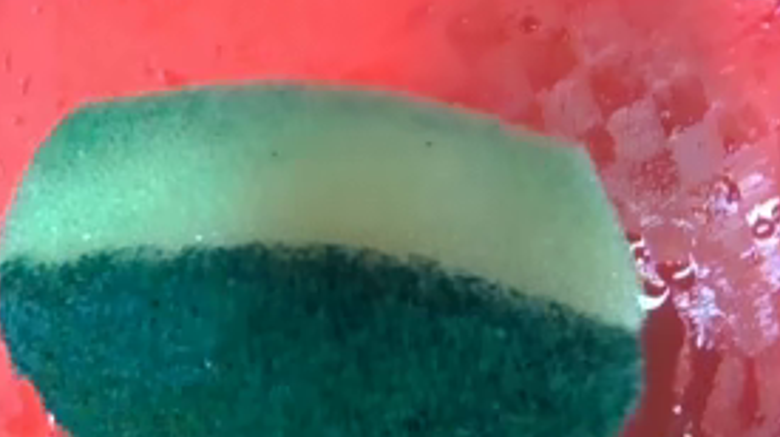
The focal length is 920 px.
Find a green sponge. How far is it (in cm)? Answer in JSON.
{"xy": [313, 265], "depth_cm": 7.5}
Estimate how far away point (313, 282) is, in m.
0.075
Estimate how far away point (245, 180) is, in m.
0.077
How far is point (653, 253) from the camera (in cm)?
21.7
